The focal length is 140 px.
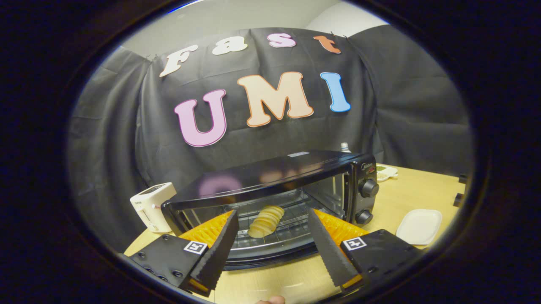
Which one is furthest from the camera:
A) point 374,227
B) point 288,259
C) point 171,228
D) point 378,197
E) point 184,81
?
point 184,81

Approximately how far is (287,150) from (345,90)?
1.930ft

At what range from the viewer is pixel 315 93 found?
65.7cm

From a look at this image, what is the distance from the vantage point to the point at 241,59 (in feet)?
1.87

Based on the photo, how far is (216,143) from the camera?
0.62m

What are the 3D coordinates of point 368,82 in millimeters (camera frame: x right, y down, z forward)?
(723, -651, 698)

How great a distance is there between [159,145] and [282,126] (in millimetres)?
690

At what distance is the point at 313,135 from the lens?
27.14 inches

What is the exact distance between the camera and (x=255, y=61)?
1.907ft

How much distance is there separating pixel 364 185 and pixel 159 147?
0.89 meters

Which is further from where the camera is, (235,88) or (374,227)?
(235,88)

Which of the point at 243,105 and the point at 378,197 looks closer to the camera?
the point at 378,197

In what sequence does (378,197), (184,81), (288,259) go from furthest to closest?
(184,81)
(378,197)
(288,259)

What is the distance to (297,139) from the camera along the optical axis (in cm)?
67.6

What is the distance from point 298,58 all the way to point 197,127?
0.73 metres

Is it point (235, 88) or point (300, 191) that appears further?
point (235, 88)

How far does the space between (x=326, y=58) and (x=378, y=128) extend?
689 millimetres

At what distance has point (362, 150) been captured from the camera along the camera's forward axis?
0.78 metres

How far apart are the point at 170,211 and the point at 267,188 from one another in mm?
130

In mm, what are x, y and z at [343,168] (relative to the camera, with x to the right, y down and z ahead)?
(100, 18, 178)

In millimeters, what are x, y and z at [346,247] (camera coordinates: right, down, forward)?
(45, 63, 58)

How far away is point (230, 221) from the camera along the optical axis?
115 mm

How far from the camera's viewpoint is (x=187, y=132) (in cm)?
59.3
